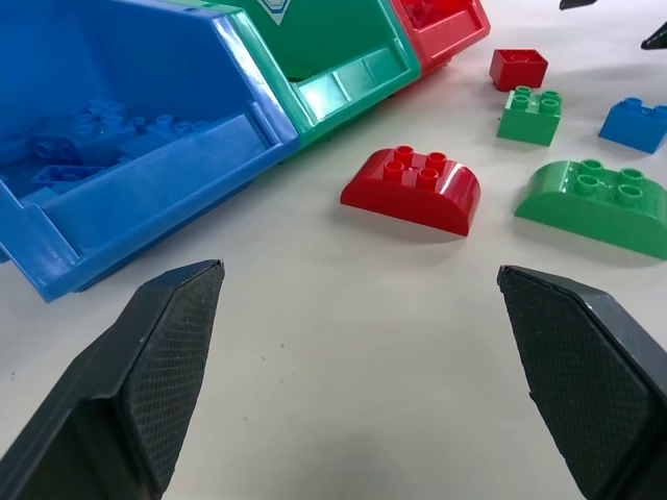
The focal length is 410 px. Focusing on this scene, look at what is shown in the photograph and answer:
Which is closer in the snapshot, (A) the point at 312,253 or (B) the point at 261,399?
(B) the point at 261,399

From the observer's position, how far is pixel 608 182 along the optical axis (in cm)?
18.3

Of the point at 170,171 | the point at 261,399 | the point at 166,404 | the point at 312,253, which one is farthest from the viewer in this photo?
the point at 312,253

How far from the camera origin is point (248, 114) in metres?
0.184

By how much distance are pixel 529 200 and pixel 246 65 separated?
0.479ft

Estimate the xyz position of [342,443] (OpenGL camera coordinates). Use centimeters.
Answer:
(0.3, -5.6, -12.0)

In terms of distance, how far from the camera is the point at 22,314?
0.162 meters

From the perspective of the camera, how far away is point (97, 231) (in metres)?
0.138

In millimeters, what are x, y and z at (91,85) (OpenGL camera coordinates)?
(-146, 100, -244)

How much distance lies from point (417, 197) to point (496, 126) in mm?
124

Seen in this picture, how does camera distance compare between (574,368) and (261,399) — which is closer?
(574,368)

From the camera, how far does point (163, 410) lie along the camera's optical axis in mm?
67

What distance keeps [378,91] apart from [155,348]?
0.215m

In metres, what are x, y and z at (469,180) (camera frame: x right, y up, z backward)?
(0.065, 0.034, -0.195)

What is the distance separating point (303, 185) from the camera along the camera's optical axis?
224mm

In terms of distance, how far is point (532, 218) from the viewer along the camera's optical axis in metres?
0.195

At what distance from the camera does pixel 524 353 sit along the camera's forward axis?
9.0 centimetres

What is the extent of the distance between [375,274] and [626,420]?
0.116 m

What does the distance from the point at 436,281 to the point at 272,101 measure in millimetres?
111

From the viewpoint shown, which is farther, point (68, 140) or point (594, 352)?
point (68, 140)

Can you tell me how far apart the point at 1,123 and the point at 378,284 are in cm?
22.1

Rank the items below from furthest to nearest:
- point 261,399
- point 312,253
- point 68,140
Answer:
point 68,140, point 312,253, point 261,399

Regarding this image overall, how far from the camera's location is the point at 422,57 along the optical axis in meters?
0.268
